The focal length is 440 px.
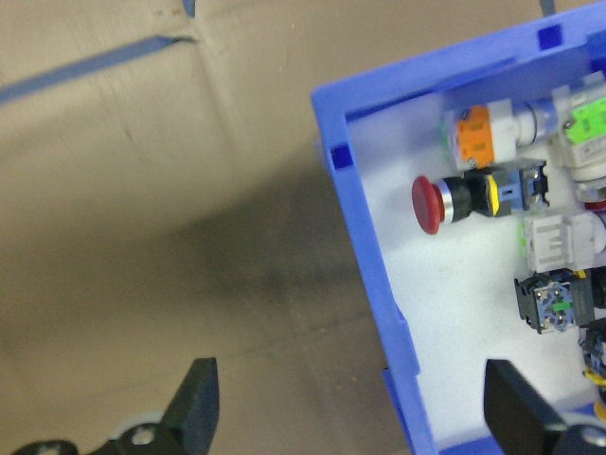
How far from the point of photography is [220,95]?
0.303m

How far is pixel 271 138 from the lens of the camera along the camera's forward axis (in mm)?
309

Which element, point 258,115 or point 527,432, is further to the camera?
point 258,115

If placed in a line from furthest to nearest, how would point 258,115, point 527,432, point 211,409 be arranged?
point 258,115
point 211,409
point 527,432

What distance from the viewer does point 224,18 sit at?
29.3 centimetres

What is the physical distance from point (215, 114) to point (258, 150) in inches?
1.50

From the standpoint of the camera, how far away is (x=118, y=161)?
31.0 cm

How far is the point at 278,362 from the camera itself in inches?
13.48

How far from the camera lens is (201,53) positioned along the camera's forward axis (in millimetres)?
297

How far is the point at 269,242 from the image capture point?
0.324 meters

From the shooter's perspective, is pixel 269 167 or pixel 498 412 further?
pixel 269 167

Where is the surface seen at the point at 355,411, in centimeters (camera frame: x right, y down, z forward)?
(3.9, 14.7, 35.1)

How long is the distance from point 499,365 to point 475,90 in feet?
0.694

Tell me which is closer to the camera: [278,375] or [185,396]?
[185,396]

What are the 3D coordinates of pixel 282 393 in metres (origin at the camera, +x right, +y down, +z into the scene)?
(-0.019, 0.131, 0.347)

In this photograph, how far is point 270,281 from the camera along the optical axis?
330 mm

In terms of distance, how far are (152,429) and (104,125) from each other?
0.258 meters

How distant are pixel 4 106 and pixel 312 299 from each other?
0.256 m

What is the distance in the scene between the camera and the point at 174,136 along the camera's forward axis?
307 mm

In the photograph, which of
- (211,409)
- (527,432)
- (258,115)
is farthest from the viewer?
(258,115)

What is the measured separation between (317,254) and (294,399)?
120 mm

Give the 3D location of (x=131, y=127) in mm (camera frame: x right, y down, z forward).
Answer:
(-123, -70, 305)

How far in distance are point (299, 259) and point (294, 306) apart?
37mm
